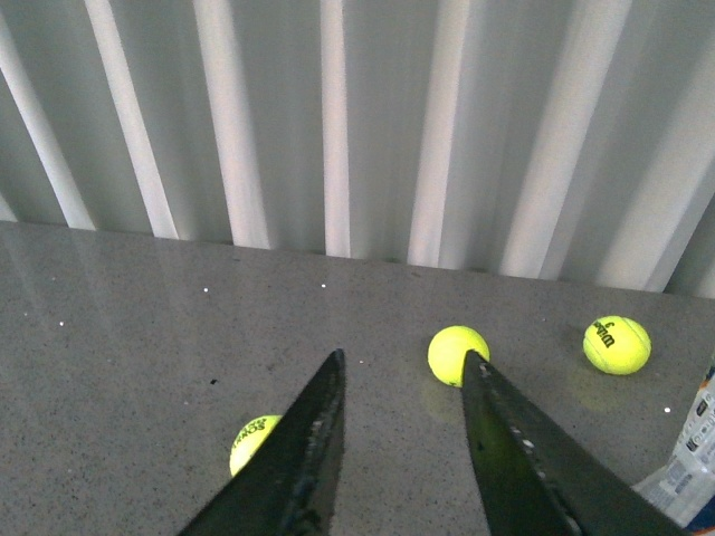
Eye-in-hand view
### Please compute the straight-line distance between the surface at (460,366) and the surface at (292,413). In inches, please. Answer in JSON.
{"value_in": 16.3}

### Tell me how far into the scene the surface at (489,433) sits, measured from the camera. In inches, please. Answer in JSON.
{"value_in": 3.2}

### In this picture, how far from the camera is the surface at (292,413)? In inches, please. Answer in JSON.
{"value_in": 3.0}

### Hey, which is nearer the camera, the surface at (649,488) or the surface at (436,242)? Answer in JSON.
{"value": "surface at (649,488)"}

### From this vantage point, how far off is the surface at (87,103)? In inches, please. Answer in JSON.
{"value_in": 25.5}

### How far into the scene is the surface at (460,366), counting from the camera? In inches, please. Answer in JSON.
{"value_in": 18.4}

